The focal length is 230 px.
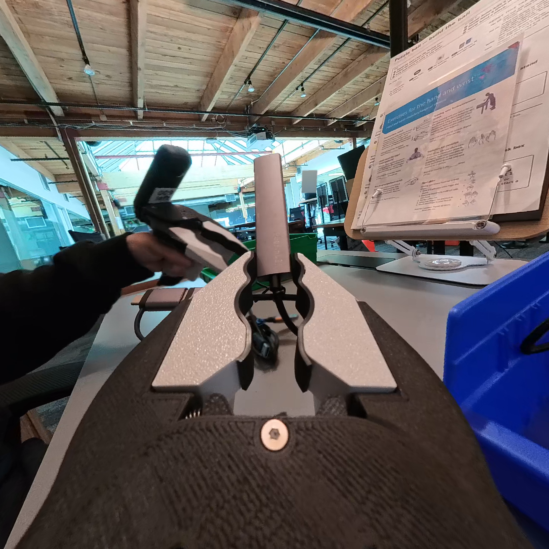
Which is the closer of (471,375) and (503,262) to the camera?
(471,375)

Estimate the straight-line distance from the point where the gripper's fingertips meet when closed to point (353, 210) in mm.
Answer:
446

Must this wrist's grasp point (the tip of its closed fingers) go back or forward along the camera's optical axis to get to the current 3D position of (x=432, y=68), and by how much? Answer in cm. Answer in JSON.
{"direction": "forward", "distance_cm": 30.8}

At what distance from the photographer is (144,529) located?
0.125ft

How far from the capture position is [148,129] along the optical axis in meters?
4.648

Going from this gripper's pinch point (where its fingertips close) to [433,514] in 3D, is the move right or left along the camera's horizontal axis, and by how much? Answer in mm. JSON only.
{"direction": "right", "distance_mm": 27}

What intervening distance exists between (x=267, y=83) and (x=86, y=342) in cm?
530.8

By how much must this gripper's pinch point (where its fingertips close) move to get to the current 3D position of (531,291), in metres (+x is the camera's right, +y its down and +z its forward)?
(0.168, 0.026, -0.002)

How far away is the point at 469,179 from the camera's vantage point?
35.8 centimetres

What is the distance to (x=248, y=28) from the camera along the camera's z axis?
9.461 ft

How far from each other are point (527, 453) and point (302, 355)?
0.111 m

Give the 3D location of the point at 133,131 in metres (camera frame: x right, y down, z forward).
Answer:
(-2.779, -2.830, 4.554)

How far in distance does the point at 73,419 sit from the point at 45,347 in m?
0.150

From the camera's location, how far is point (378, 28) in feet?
11.787

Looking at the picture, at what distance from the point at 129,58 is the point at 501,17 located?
4.739 metres

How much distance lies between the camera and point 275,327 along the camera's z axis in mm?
357

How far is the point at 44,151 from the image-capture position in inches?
193.96

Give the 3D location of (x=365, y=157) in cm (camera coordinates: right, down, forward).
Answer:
(21.4, -27.4, 54.1)

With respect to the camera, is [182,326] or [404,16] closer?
[182,326]

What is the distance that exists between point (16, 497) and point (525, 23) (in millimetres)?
869

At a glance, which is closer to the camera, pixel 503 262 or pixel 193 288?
pixel 193 288

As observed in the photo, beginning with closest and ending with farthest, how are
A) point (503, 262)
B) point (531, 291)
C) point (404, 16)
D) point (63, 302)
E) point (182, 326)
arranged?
point (182, 326) → point (531, 291) → point (63, 302) → point (503, 262) → point (404, 16)

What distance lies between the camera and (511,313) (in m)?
0.140

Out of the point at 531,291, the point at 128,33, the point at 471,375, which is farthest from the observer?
the point at 128,33

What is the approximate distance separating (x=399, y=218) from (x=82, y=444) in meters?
0.489

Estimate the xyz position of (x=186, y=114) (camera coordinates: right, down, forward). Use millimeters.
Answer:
(-1867, -3396, 4890)

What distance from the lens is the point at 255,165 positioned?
0.168 m
